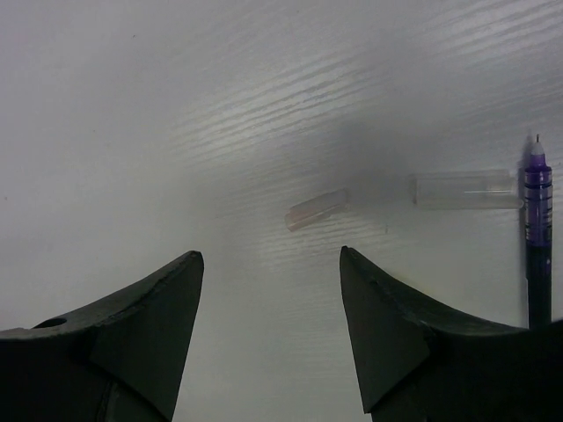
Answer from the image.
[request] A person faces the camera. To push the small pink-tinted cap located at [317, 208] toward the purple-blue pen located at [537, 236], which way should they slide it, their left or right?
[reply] Left
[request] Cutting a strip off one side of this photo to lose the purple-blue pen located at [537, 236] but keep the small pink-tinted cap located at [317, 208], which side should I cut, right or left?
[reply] Right
